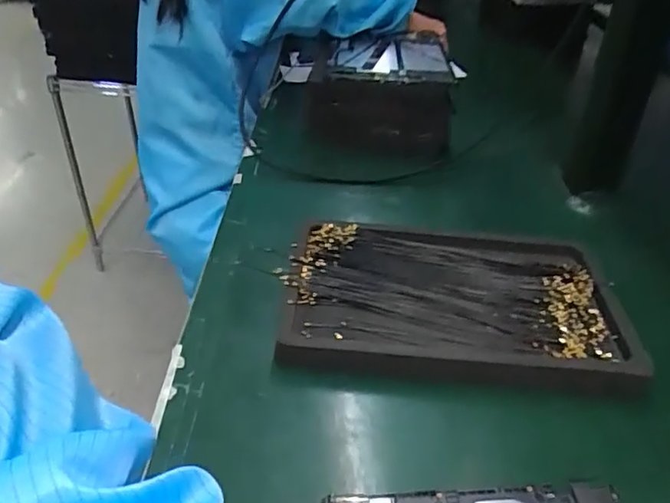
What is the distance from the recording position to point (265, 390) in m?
0.357

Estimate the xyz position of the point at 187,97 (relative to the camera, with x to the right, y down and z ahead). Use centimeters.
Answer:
(-22.3, -23.2, 85.0)

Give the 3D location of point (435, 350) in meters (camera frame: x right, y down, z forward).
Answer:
(0.067, 0.066, 0.377)

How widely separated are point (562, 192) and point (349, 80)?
11.96 inches

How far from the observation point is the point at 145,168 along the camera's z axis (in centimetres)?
91.1

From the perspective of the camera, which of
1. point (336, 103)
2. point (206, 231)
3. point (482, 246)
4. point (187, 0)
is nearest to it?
point (482, 246)

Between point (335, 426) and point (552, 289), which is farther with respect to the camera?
point (552, 289)

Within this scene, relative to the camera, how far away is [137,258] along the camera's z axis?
1638 millimetres

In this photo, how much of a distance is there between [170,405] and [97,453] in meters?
0.145

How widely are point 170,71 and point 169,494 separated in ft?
2.428

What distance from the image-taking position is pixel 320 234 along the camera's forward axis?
0.474m

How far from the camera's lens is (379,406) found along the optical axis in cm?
35.7

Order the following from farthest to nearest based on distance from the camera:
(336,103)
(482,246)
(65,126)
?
(65,126) > (336,103) > (482,246)

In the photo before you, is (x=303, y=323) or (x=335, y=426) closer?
(x=335, y=426)

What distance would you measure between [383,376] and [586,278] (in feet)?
0.638

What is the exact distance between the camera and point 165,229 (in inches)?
36.20

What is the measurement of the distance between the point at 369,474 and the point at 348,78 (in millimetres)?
458

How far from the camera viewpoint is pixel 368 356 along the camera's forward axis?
0.371 meters

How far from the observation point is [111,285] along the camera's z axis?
165.8 centimetres

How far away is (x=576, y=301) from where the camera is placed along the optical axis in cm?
42.6

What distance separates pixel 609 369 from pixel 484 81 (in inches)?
34.78

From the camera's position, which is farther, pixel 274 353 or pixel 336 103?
pixel 336 103

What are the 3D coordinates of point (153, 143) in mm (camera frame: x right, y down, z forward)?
(-284, -169, 883)
